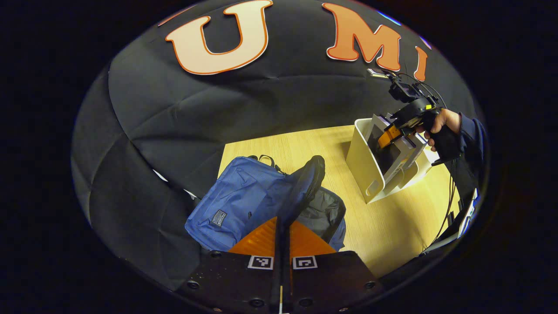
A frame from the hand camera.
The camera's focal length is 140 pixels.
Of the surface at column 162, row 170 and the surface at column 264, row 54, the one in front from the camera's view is the surface at column 264, row 54.
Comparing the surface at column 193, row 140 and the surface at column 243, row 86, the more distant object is the surface at column 193, row 140.
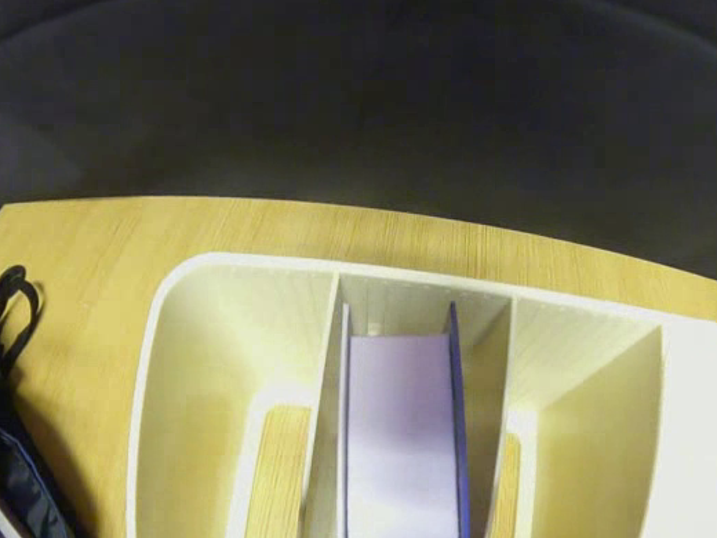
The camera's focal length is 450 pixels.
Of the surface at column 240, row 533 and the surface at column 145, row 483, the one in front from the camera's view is the surface at column 145, row 483.
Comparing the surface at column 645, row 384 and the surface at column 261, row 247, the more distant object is the surface at column 261, row 247.
